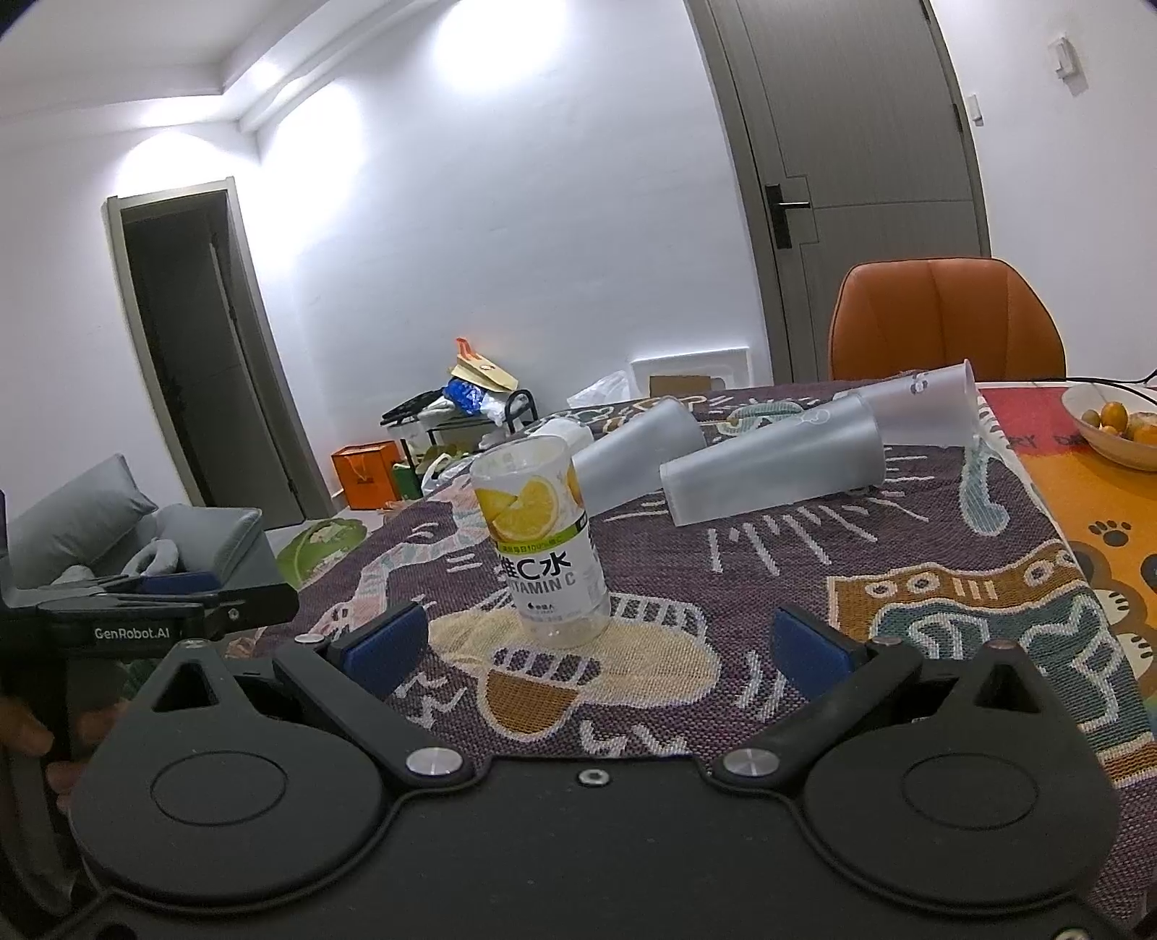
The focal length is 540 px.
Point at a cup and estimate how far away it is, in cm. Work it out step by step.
Position in the image: (829, 448)
Edges: (764, 426), (781, 505)
Span in the image = √((781 − 764)² + (505 − 426)²) = 81 px
Real span ≈ 6.6 cm
Distance from the camera = focal length × real span ÷ span in the image = 540 × 6.6 ÷ 81 = 44.0 cm
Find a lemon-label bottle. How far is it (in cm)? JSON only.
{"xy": [528, 494], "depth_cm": 29.8}
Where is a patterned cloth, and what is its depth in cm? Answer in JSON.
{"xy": [946, 560], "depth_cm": 31.1}
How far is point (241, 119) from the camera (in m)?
2.032
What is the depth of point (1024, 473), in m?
0.356
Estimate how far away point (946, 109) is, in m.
1.196
